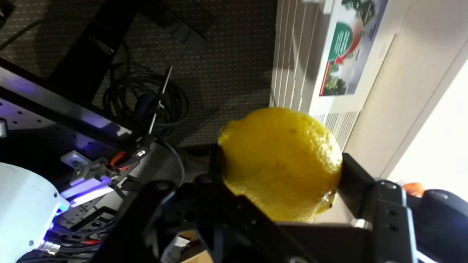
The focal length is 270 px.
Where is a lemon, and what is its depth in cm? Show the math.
Pixel: (283, 156)
Endpoints: (227, 124), (334, 197)
Size in the image = √((334 - 227)² + (197 - 124)²) = 130 px
Physical size ≈ 7.1 cm
Depth = focal length × physical size / size in the image = 270 × 7.1 / 130 = 14.7 cm
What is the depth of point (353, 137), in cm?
67.1
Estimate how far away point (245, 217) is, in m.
0.09
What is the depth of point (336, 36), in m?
0.48
